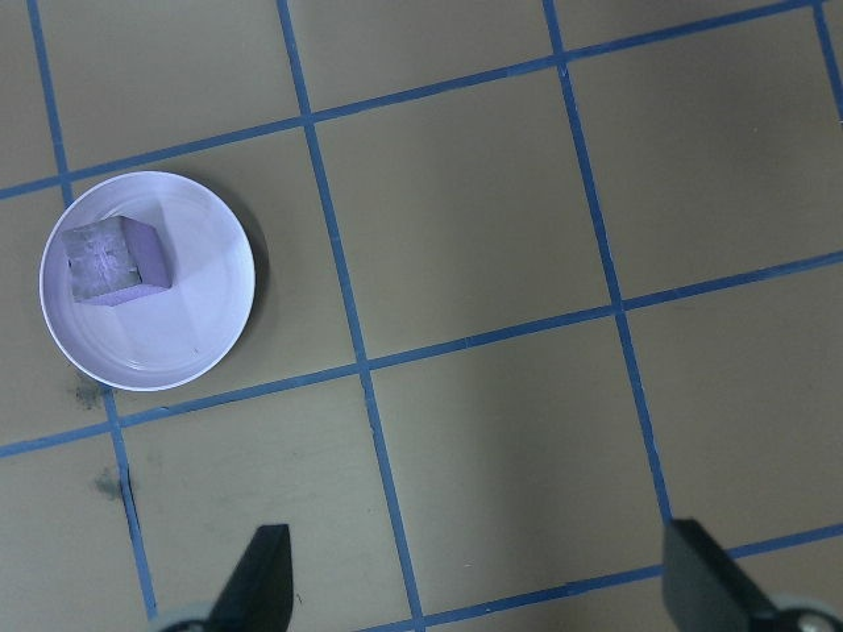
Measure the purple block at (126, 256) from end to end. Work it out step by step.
True size: about 7.9 cm
Endpoints: (70, 273), (161, 246)
Size in pixels = sqrt((161 - 70)^2 + (273 - 246)^2) = 95 px
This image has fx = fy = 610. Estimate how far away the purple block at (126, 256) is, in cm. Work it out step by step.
Depth = focal length * true size / size in pixels = 610 * 7.9 / 95 = 50.7 cm
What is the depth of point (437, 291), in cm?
56.4
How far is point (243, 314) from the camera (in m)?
0.550
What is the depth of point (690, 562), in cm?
12.9
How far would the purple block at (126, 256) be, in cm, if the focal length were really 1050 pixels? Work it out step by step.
Depth = focal length * true size / size in pixels = 1050 * 7.9 / 95 = 87.3 cm
